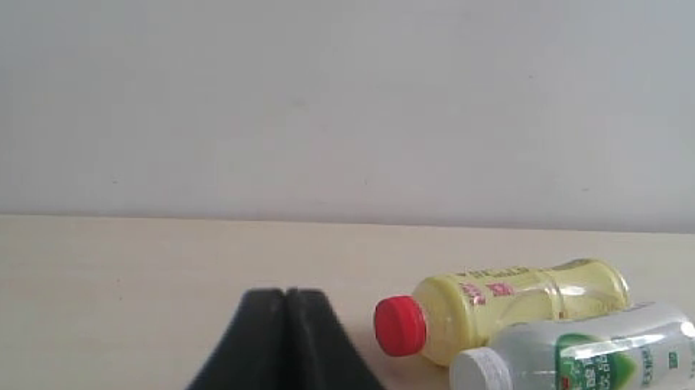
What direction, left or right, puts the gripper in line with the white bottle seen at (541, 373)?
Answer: Right.
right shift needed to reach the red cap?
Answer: Yes.
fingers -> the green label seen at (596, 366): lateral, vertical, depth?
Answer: Right 0.193 m; down 0.210 m; forward 0.272 m.
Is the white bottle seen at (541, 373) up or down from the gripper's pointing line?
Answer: Down.
